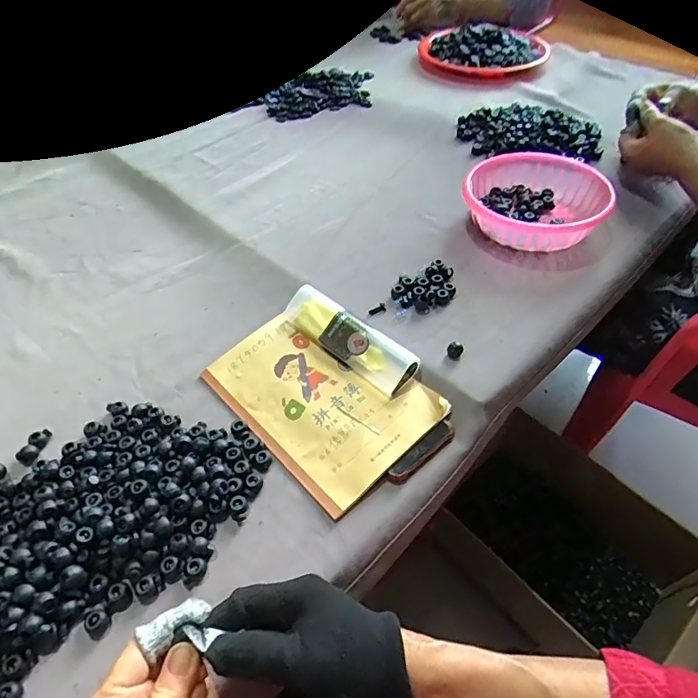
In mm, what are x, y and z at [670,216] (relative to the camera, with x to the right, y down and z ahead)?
(419, -172, 616)

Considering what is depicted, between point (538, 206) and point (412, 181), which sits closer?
point (538, 206)

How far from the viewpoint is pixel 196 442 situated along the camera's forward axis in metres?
0.417

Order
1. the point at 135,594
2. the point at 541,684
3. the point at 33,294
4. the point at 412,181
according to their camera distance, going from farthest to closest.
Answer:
the point at 412,181
the point at 33,294
the point at 135,594
the point at 541,684

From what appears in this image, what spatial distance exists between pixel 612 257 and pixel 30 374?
65.9cm

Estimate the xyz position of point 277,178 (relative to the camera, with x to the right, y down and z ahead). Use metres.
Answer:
(-0.109, -0.260, 0.725)

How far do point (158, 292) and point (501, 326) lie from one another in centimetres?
40.2

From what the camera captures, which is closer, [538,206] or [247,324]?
[247,324]

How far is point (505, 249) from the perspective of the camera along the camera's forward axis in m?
0.569

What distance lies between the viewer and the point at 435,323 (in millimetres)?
497

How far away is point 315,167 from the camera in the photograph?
741 millimetres

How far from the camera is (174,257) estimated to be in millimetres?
616

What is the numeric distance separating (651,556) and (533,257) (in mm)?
531

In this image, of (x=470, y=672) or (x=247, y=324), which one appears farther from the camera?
(x=247, y=324)

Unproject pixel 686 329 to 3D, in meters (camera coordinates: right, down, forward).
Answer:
(0.422, -0.025, 0.591)

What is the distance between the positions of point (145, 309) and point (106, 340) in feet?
0.189

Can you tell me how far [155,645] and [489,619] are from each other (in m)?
0.653

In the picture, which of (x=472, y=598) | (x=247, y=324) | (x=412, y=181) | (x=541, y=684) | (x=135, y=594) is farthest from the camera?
(x=472, y=598)

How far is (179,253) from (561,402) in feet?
2.901

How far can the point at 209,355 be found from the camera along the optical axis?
504 mm

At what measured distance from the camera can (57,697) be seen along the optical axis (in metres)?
0.310

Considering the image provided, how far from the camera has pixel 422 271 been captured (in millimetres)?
541

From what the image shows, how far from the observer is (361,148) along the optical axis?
2.505ft
